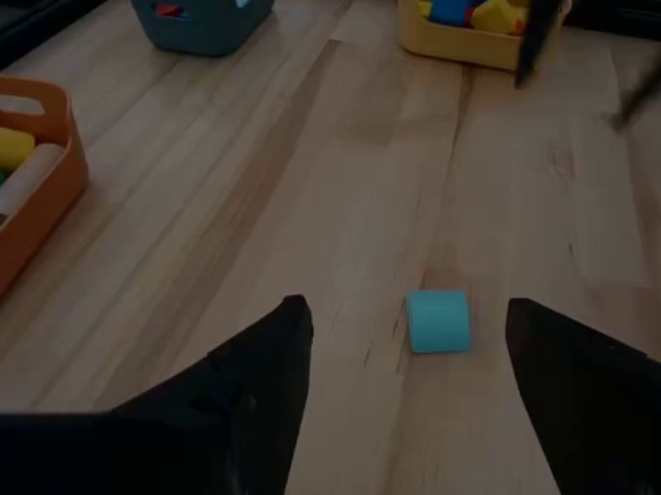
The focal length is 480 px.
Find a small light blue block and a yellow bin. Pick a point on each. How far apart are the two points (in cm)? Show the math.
Small light blue block: at (436, 307), depth ~ 24.4 cm
Yellow bin: at (431, 38), depth ~ 43.1 cm
Offset in the image plane ~ 21.9 cm
Depth offset = 43.1 - 24.4 = 18.7 cm
Distance = sqrt(offset in the image plane**2 + depth offset**2) = sqrt(21.9**2 + 18.7**2) = 28.8 cm
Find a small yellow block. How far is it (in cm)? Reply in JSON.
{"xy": [495, 16], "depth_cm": 42.3}
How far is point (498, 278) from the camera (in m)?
0.28
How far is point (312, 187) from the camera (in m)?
0.33
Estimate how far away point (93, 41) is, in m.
0.44
